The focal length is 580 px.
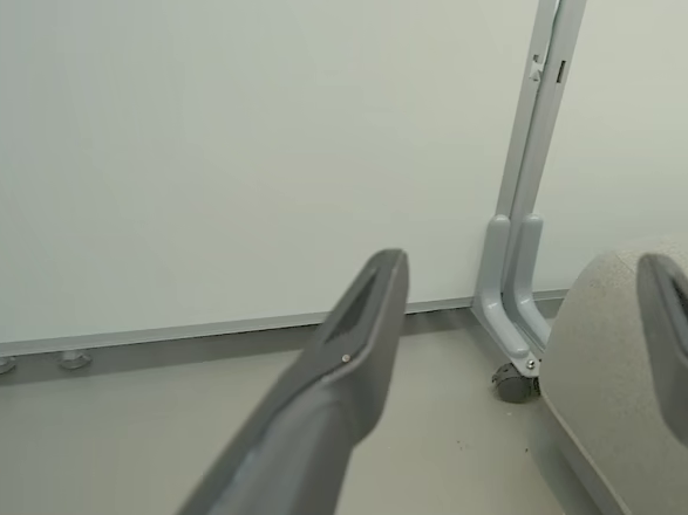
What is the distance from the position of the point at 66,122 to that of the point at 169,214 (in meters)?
0.15

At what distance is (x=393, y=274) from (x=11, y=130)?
72.1 centimetres

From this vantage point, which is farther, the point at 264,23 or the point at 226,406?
the point at 226,406

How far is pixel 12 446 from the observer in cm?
79.0

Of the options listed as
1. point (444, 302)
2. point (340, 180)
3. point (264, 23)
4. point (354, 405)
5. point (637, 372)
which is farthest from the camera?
point (444, 302)

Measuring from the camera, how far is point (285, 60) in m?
0.74

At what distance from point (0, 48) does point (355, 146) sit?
388 mm

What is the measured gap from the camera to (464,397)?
0.88 metres

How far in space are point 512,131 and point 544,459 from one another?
489 millimetres

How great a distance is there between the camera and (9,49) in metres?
0.67

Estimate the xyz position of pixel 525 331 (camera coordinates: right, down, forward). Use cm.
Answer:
(30.5, 12.9, 94.5)

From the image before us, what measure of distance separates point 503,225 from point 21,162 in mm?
634

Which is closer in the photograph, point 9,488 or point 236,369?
point 9,488

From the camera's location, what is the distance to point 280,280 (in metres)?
0.88

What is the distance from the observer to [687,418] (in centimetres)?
7.3

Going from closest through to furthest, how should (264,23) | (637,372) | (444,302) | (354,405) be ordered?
(354,405) → (637,372) → (264,23) → (444,302)

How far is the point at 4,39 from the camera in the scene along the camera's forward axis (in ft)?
2.19

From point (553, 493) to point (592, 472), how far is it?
0.12 meters

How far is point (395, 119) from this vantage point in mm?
805

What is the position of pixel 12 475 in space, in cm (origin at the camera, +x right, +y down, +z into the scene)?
(-36.1, 24.4, 75.2)

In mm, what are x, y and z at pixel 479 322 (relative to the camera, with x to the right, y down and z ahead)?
(249, 122, 1048)

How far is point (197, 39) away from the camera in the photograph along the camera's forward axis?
70.5 centimetres

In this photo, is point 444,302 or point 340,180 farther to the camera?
point 444,302
